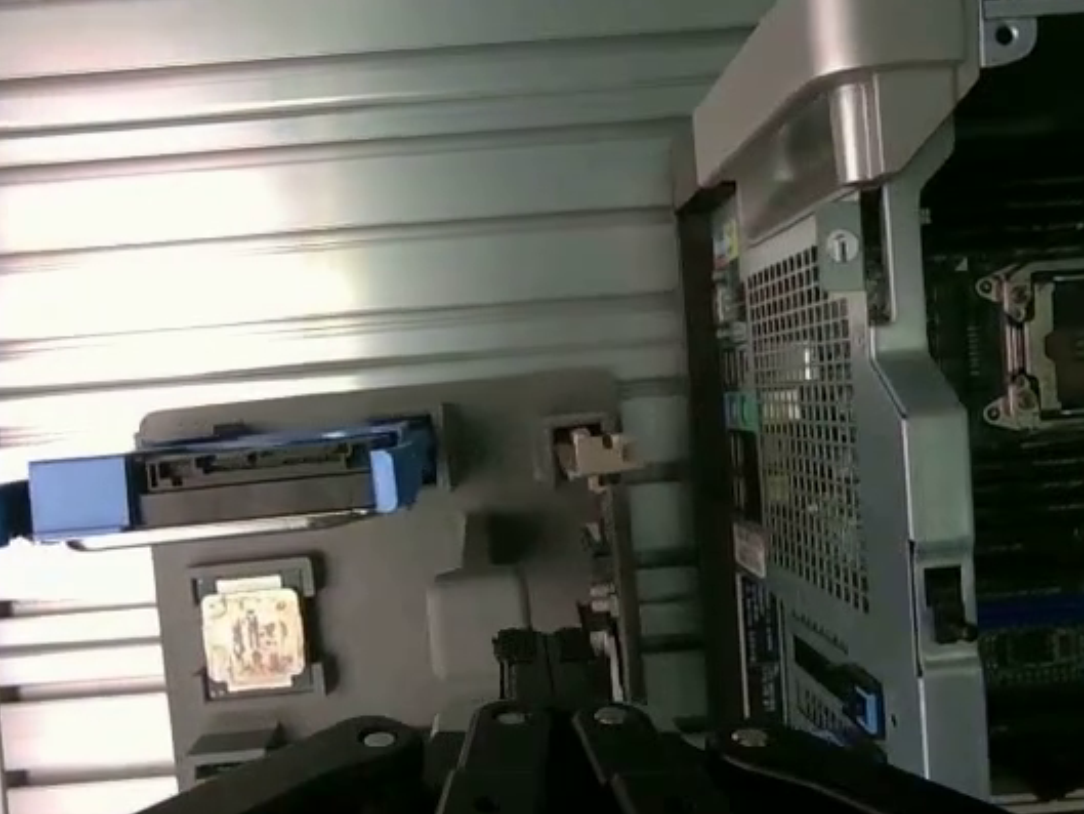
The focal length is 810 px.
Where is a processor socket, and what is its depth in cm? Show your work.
Position in the image: (1080, 318)
Edge pixels: (1064, 260), (1074, 418)
Size in pixels = √((1074 − 1064)² + (418 − 260)²) = 158 px
Real size ≈ 7.0 cm
Distance = focal length × real size / size in pixels = 810 × 7.0 / 158 = 35.9 cm
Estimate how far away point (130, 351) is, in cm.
36.8
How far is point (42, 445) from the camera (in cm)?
36.9
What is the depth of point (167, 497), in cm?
21.7
